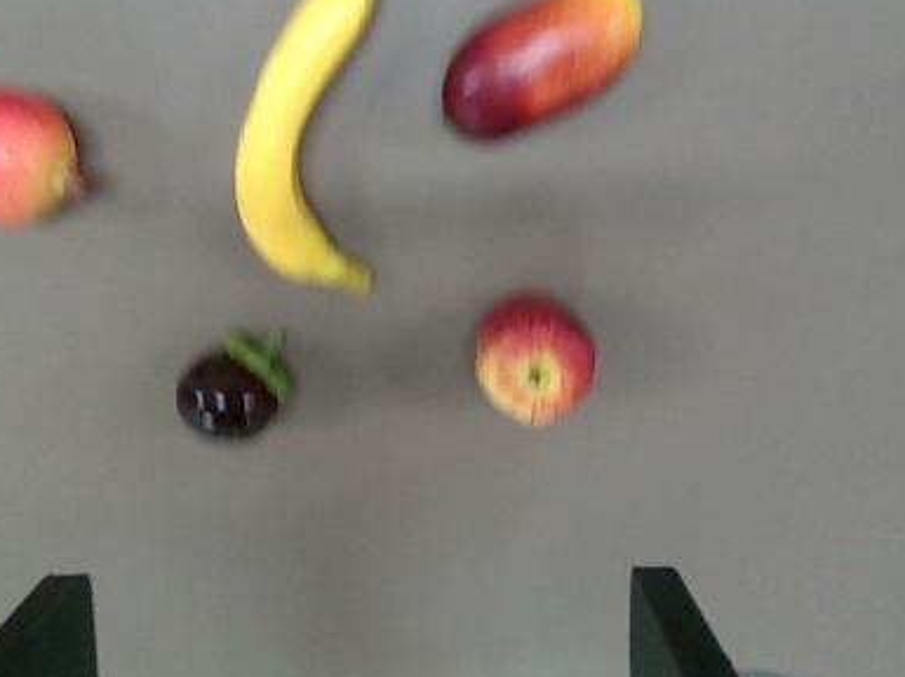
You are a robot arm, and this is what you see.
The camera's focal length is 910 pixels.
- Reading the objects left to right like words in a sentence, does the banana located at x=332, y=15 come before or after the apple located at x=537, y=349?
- before
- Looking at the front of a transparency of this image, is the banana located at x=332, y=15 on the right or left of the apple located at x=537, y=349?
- left
